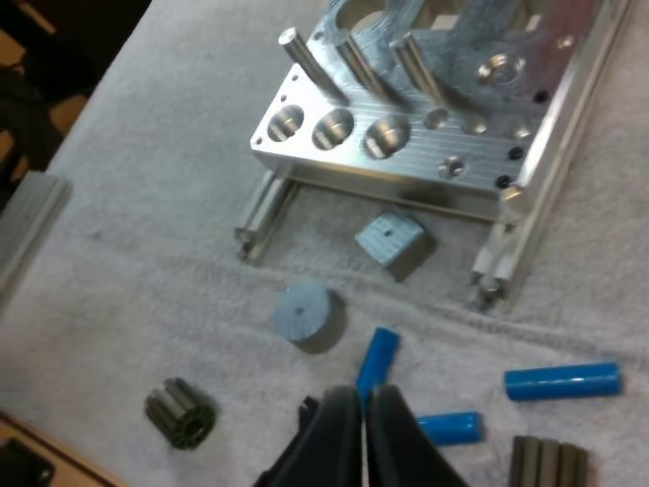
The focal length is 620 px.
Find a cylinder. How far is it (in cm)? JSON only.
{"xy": [377, 355], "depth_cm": 42.9}
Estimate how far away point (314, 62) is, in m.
0.518
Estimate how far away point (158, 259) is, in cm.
60.6
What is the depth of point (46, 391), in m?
0.596
